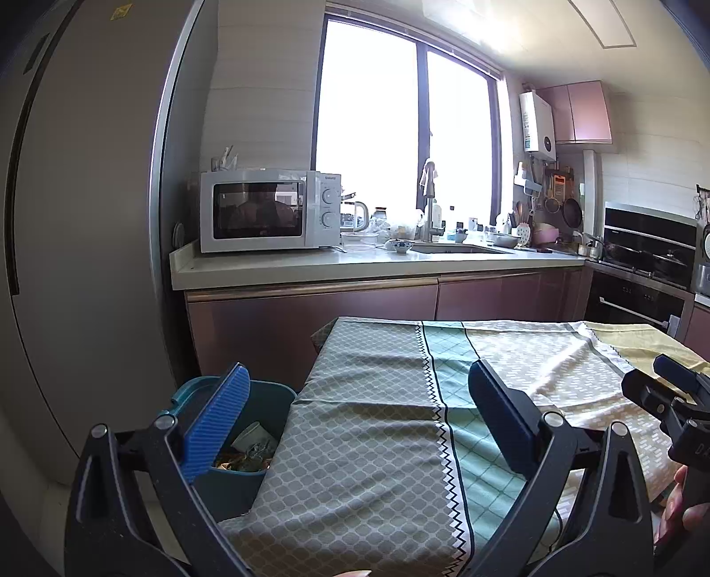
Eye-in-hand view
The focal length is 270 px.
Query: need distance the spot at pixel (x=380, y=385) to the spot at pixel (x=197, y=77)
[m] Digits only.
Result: 1.025
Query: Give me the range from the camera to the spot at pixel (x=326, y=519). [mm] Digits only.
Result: 149
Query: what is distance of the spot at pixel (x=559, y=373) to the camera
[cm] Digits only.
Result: 33.6
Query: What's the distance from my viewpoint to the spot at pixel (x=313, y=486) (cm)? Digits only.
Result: 18.4
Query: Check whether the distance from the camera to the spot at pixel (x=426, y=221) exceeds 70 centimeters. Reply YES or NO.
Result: YES
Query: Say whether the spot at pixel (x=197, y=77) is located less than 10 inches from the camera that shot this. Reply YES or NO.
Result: NO
